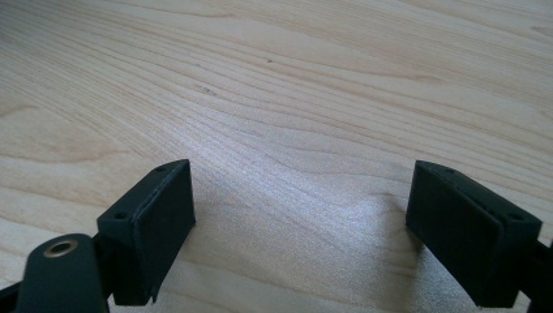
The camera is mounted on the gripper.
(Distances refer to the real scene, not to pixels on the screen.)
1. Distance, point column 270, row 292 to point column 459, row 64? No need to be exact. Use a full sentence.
The actual distance between point column 270, row 292 and point column 459, row 64 is close to 14cm.
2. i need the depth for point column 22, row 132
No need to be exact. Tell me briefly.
Point column 22, row 132 sits 12cm from the camera.
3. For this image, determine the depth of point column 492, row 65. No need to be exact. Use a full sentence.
The distance from the camera to point column 492, row 65 is 14cm.
